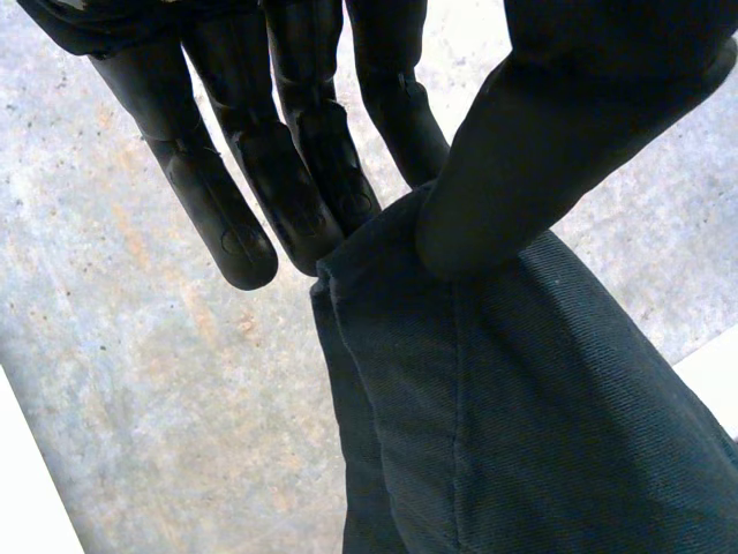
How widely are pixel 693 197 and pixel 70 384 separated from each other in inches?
45.71

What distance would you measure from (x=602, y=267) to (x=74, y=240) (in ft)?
2.938

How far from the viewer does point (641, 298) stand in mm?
863

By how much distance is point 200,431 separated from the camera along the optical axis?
2.193 feet

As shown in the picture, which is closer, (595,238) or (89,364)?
(89,364)

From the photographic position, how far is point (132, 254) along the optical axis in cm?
67.6

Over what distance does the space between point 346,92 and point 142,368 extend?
0.542 meters

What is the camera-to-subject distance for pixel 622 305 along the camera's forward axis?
0.853 m

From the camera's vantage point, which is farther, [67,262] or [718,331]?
[718,331]

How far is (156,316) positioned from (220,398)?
0.156 metres

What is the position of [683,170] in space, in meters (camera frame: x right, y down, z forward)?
(0.636, -0.225, 0.910)

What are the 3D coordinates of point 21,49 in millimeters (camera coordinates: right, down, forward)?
(-514, -341, 662)

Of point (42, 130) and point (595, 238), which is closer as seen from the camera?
point (42, 130)

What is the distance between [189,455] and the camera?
0.662m

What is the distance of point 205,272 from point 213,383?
0.554 feet

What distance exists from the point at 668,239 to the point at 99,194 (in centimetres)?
101.9

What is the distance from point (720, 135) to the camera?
939 mm

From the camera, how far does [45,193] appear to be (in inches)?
25.84

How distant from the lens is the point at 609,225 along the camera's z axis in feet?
2.832

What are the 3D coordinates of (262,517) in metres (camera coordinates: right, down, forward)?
(-0.161, 0.354, 0.673)

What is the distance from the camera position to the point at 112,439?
64.2 centimetres
